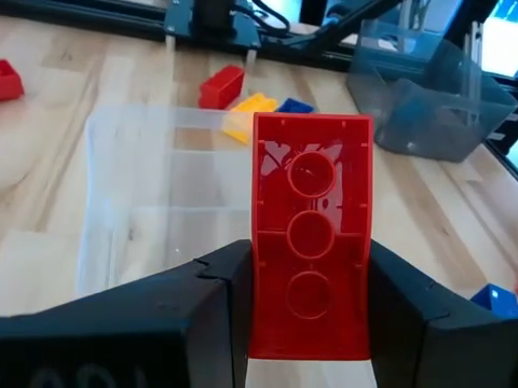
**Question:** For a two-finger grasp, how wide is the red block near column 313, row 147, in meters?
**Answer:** 0.031 meters

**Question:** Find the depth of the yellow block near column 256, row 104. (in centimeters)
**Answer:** 36.1 centimeters

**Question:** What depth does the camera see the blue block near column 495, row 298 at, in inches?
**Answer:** 9.2 inches

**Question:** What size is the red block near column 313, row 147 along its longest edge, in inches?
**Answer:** 2.6 inches

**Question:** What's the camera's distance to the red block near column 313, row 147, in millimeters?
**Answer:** 94 millimeters

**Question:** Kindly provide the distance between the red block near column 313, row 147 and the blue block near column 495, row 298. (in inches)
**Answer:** 8.5 inches

